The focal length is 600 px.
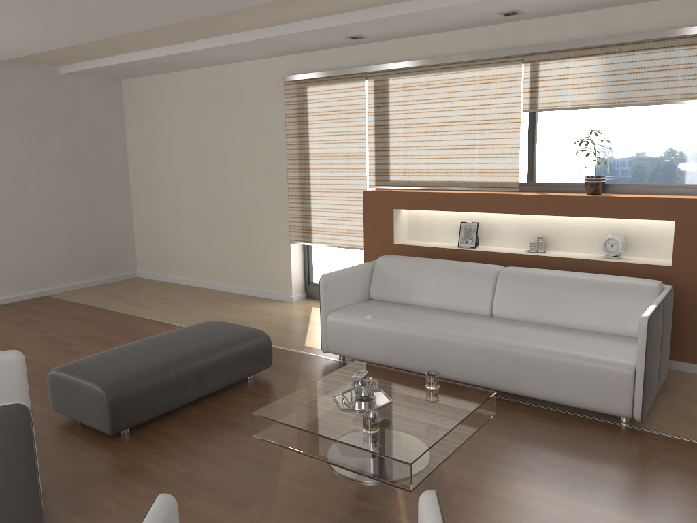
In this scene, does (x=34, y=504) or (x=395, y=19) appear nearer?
(x=34, y=504)

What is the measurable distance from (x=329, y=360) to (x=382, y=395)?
1.49 metres

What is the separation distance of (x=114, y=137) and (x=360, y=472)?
20.5 feet

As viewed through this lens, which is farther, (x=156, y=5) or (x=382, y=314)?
(x=382, y=314)

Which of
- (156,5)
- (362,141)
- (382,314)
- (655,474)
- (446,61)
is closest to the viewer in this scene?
(655,474)

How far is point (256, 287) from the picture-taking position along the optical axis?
22.1ft

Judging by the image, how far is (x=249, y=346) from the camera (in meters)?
4.07

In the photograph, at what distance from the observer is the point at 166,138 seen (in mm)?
7221

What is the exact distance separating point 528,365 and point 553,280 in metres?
0.77

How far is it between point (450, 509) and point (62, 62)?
6252 mm

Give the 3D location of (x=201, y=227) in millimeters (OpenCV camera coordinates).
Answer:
(-1725, -404, 7098)

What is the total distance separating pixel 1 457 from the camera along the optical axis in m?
2.24

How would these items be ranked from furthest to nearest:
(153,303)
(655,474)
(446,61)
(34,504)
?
(153,303)
(446,61)
(655,474)
(34,504)

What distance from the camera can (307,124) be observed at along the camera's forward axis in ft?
19.4

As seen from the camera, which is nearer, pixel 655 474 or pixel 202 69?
pixel 655 474

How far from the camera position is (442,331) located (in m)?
3.97

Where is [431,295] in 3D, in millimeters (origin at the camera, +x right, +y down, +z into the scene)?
(635, 256, 4594)

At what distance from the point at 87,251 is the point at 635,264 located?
6.07 metres

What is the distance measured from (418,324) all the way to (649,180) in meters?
2.07

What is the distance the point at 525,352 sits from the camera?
362cm

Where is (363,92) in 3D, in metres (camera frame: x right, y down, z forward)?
(0.14, -1.54, 5.49)

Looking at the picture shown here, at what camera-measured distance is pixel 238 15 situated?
4573 millimetres

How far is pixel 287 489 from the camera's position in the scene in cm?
283
